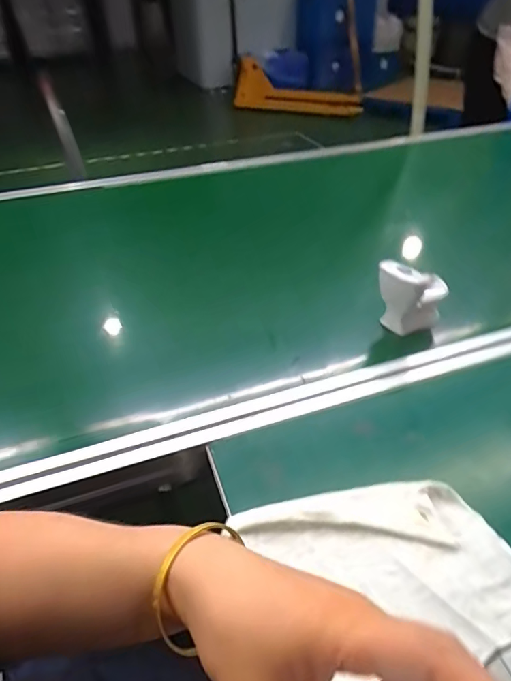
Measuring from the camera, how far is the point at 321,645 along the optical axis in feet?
0.605

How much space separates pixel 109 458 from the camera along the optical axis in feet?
1.581

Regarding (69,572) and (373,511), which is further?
(373,511)

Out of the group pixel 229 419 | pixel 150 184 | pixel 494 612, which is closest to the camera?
pixel 494 612

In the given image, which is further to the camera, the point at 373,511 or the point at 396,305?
the point at 396,305

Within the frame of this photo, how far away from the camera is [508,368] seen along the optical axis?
1.852 feet

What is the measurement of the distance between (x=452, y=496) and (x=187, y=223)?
3.047 ft

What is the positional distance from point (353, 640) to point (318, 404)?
356 mm

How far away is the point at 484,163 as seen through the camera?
1.378 meters

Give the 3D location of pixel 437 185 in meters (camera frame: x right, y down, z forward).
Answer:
(0.554, -0.471, 1.392)

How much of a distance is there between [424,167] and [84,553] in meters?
1.363

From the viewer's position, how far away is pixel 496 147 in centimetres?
135.1

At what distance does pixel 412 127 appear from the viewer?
1.315 metres

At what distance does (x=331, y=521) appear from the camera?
16.22 inches

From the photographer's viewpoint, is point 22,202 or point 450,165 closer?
point 22,202

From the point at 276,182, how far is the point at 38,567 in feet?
3.474

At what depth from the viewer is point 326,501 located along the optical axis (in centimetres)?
42.7

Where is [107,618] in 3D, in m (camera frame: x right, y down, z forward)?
(-0.086, 0.161, 0.264)

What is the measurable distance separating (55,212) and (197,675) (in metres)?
0.877

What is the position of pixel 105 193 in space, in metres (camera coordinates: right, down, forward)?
(-0.333, -0.327, 1.018)

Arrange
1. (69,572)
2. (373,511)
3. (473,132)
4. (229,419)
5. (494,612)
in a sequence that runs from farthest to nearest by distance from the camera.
(473,132) → (229,419) → (373,511) → (494,612) → (69,572)

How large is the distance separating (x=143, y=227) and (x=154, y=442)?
73.9 cm

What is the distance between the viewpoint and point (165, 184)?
1.087 m
